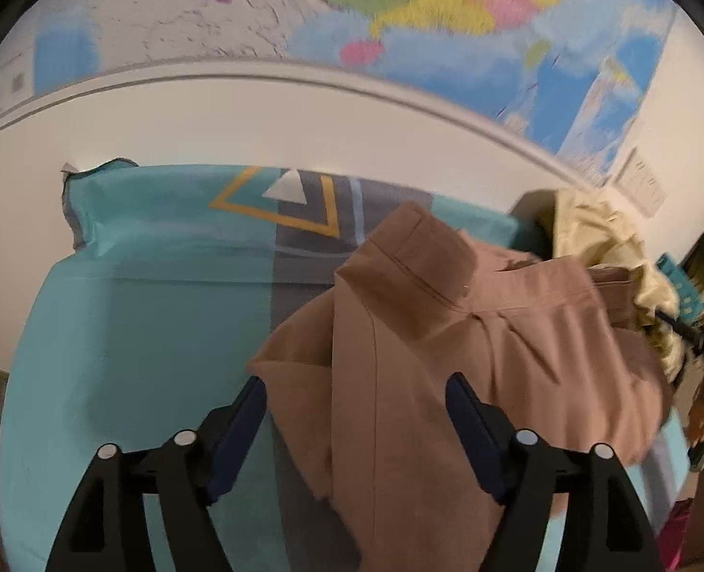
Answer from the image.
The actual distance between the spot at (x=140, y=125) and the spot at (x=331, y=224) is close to 10 in.
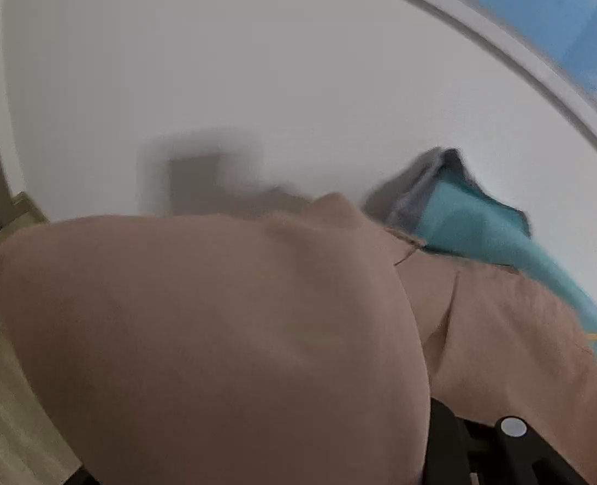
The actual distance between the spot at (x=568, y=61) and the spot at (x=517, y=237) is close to 5 in.
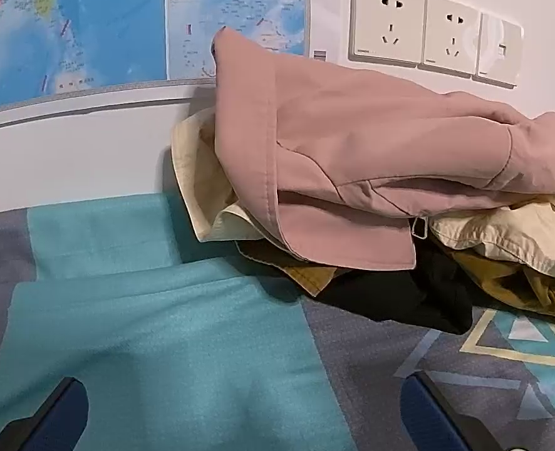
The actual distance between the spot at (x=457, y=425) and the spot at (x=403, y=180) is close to 9 in.
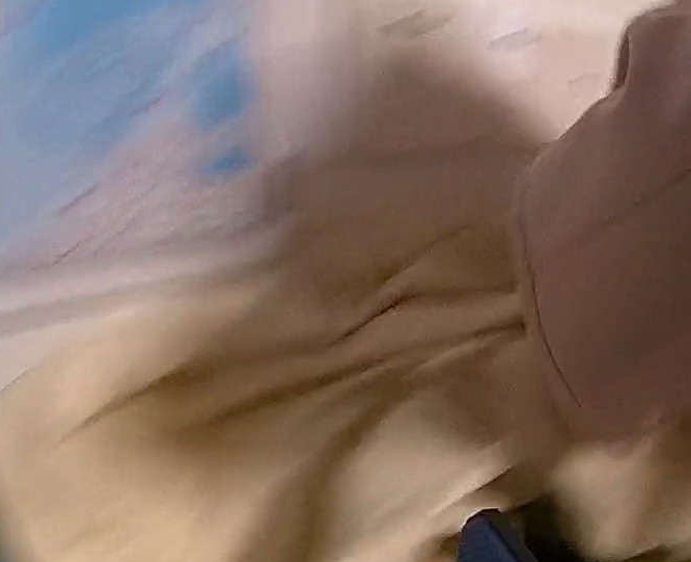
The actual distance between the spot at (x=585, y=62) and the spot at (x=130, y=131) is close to 14 in.
